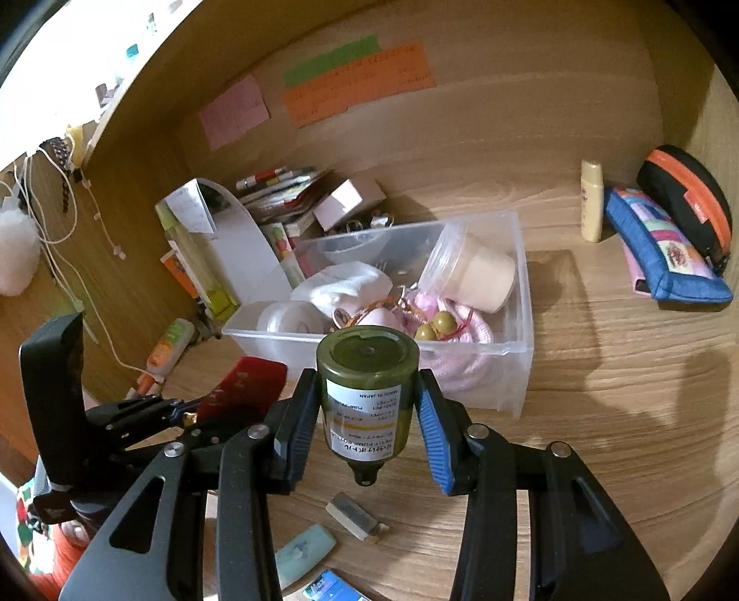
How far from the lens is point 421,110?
0.286 metres

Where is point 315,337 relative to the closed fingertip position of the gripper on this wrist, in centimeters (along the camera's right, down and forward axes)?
(-3.5, -1.6, 6.2)

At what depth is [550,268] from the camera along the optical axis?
267 millimetres

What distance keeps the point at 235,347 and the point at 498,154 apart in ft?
1.384

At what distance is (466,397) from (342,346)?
0.115 meters

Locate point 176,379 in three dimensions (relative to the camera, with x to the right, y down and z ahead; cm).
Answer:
(-27.7, 10.5, 34.6)

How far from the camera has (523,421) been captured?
164 millimetres

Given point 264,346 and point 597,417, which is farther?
point 264,346

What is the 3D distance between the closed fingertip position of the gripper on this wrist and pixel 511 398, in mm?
100

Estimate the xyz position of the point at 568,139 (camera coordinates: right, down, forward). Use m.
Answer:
(0.249, -0.205, 0.236)

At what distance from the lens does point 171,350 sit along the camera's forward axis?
1.219 ft

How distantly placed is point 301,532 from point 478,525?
16.8 centimetres

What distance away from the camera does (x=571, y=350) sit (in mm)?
187

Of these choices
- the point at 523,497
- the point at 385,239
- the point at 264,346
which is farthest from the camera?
the point at 385,239

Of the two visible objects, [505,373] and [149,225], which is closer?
[505,373]

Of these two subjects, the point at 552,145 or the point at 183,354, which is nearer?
the point at 552,145

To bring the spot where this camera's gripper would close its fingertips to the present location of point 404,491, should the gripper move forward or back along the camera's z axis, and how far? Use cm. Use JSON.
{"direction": "forward", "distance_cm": 2.9}

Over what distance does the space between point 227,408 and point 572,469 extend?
0.187 m

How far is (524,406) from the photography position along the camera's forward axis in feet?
0.568

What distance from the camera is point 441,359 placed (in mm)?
158

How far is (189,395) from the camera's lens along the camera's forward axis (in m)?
0.306

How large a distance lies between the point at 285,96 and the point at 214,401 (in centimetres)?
39.2

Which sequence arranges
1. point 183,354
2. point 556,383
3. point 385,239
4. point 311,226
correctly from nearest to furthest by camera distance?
point 556,383 → point 385,239 → point 311,226 → point 183,354

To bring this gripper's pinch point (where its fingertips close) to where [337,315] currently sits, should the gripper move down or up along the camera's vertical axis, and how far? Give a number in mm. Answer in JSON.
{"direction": "up", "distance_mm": 31}

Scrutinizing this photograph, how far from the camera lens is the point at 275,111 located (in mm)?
334

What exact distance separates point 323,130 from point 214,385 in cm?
36.6

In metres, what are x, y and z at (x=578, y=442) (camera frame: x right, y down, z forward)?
(0.140, 0.089, 0.133)
